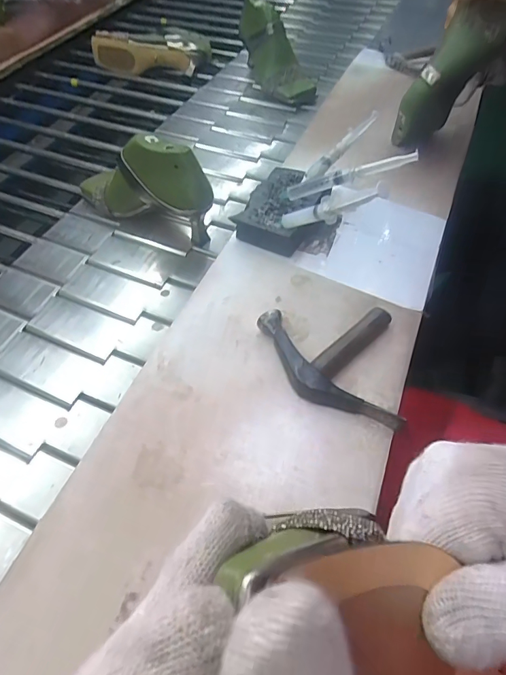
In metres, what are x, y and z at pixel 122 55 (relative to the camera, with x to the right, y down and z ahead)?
(-0.286, -0.617, 0.927)

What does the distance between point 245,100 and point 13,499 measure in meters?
0.820

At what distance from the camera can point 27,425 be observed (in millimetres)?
468

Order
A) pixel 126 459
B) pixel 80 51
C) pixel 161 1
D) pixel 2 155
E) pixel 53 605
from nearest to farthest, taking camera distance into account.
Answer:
pixel 53 605 → pixel 126 459 → pixel 2 155 → pixel 80 51 → pixel 161 1

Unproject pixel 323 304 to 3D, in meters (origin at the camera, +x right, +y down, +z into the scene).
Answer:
(0.080, -0.038, 0.485)

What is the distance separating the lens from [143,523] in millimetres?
355

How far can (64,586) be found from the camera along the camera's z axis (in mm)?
328

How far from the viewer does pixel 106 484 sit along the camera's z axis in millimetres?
369

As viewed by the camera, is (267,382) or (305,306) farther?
(305,306)

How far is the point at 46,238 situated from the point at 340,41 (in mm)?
878

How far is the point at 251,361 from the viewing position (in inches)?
17.43

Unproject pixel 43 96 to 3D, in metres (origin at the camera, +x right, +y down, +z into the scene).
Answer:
(-0.464, -0.534, 0.946)

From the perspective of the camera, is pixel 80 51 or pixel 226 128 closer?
pixel 226 128

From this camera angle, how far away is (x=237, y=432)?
15.79 inches

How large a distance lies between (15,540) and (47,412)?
12.7 cm

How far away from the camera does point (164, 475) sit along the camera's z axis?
37.8cm

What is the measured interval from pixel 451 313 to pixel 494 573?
72.0cm

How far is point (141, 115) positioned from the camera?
34.15 inches

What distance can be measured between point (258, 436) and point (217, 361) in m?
0.090

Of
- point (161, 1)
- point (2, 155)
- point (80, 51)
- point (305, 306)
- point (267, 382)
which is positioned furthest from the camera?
point (161, 1)

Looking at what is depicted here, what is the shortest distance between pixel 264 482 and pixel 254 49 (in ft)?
2.997

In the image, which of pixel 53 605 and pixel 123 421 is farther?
pixel 123 421

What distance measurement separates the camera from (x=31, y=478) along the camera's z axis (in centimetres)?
43.4
